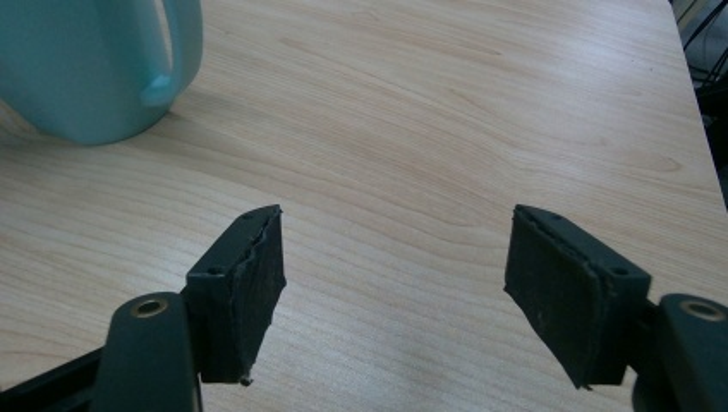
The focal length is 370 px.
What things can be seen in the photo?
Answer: A teal mug, a wooden table, two black gripper fingers and some dark cables past the table's edge are in view.
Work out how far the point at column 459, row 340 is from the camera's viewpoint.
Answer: 6 inches
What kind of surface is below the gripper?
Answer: It is a light wood-grain tabletop.
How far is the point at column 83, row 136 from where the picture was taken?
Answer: 7 inches
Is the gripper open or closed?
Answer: The gripper is open, with a wide gap between its fingers.
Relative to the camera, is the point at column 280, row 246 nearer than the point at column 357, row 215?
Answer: yes
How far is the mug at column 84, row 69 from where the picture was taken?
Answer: 6 inches
